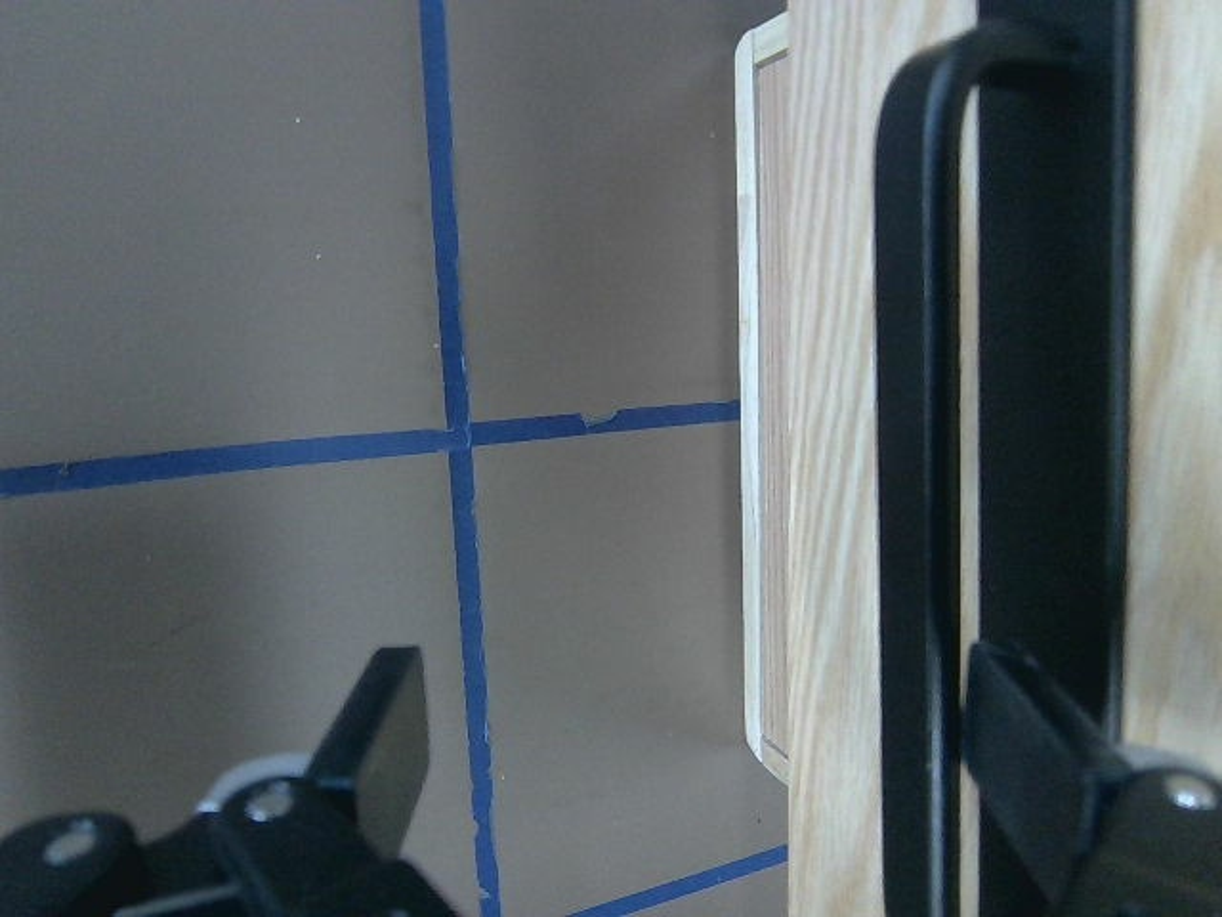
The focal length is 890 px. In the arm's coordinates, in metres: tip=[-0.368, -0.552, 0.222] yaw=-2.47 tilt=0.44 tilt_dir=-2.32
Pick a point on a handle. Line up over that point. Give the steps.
Handle: at (917, 478)
Where the gripper would land: (430, 481)
Error right in the image ≈ 0.024 m
Error up in the image ≈ 0.037 m
Image right, in the arm's axes = (cos(yaw), sin(yaw)) = (cos(-2.47), sin(-2.47)) = (-0.783, -0.622)
Image up, in the arm's axes = (-sin(yaw), cos(yaw)) = (0.622, -0.783)
Move = error right × image right + error up × image up = 0.024 × (-0.783, -0.622) + 0.037 × (0.622, -0.783) = (0.004, -0.044) m
New position = tip + move = (-0.368, -0.552) + (0.004, -0.044) = (-0.364, -0.596) m
Length of the move = √(0.004² + (-0.044)²) = 0.044 m
Lined up before moving (within 0.02 m)? 0.044 ≥ 0.02, so no
